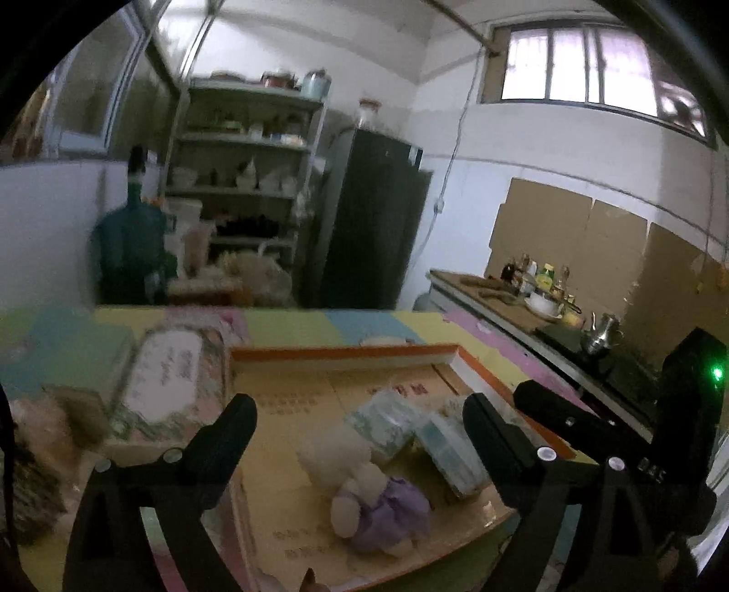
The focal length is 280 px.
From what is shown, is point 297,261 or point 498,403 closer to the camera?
point 498,403

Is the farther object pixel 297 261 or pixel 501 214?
pixel 297 261

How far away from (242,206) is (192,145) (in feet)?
2.03

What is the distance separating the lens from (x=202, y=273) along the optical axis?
1088 millimetres

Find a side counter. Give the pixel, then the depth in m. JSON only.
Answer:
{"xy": [509, 312], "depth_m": 0.960}

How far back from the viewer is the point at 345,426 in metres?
0.19

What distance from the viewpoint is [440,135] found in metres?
1.79

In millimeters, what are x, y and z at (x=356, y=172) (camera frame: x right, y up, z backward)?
(-36, 944, -1640)

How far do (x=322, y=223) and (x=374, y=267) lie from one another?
505mm

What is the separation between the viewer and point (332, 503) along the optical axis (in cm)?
14.1

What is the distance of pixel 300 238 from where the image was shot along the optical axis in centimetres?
202.2

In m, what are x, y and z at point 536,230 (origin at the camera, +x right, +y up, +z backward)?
(0.941, 0.474, -1.246)

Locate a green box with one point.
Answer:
(78, 351)

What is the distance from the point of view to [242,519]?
12.2cm

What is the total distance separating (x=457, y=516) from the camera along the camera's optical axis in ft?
0.54

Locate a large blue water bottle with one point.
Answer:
(130, 255)

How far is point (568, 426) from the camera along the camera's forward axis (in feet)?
0.33

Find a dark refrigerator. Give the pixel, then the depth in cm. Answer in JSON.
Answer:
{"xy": [369, 228], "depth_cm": 188.4}

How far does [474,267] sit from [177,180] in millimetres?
2006

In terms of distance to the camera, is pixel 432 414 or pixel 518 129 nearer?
pixel 432 414

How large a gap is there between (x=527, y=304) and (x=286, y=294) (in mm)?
1000
